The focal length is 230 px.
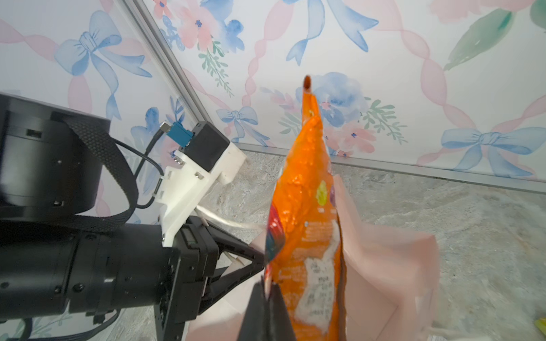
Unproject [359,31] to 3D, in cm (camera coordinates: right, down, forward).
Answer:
(14.5, -22.2, 38.7)

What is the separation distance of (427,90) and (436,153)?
154mm

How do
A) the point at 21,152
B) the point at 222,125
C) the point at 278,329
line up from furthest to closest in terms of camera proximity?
the point at 222,125 → the point at 21,152 → the point at 278,329

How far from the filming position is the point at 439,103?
16.82 inches

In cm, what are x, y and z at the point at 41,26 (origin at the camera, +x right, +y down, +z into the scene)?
(-40.1, -23.5, 38.0)

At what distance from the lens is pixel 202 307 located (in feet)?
0.612

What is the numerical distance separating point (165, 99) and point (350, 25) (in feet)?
1.593

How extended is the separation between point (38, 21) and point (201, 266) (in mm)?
512

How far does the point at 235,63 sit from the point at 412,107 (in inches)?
15.37

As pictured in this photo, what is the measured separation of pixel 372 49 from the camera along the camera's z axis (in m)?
0.399

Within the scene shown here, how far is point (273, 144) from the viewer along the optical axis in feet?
2.307

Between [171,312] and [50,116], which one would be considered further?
[171,312]

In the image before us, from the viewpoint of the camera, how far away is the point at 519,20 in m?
0.308

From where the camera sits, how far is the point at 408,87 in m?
0.426

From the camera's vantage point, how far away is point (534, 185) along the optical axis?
1.470 feet

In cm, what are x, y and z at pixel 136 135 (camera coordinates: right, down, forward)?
(-34.0, -8.2, 55.9)

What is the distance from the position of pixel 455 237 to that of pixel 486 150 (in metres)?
0.177

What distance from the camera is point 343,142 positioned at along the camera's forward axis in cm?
58.6

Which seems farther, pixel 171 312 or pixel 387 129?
pixel 387 129

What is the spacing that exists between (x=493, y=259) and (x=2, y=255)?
23.30 inches

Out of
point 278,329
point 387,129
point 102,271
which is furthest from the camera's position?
point 387,129

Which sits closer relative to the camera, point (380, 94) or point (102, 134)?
point (102, 134)

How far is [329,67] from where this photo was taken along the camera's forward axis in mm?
455
